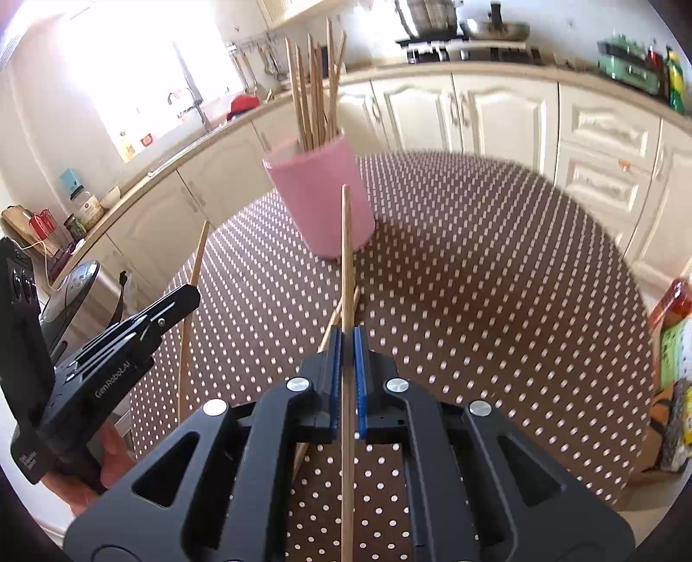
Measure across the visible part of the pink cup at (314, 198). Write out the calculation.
True span ≈ 7.4 cm
Edges: (288, 210), (361, 179)
Span in pixels = √((361 − 288)² + (210 − 179)²) = 79 px
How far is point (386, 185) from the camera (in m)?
0.339
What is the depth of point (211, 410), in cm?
6.3
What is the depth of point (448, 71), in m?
0.743
